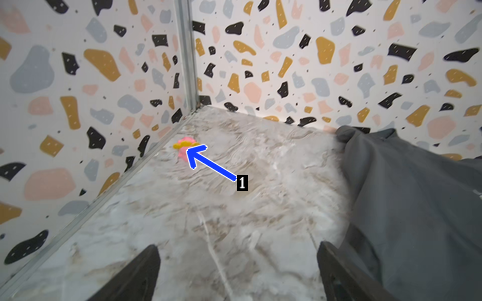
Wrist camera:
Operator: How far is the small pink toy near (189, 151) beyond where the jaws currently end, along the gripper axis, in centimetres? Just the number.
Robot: 24.7
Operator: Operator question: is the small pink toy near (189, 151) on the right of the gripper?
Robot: no
